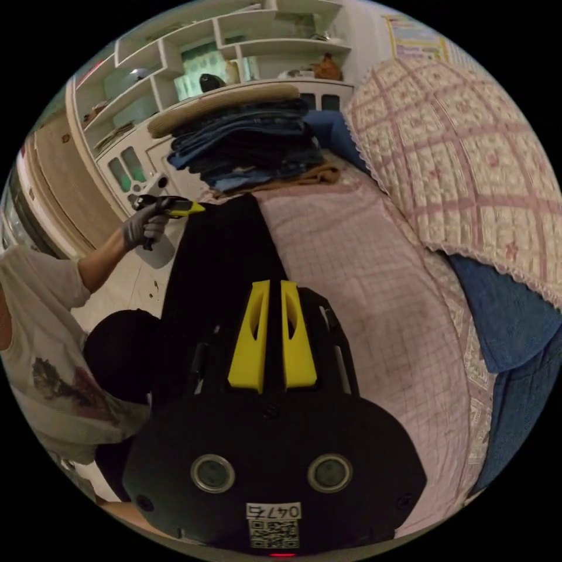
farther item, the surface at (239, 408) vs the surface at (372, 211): surface at (372, 211)
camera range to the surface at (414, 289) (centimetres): 31
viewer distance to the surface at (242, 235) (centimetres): 41
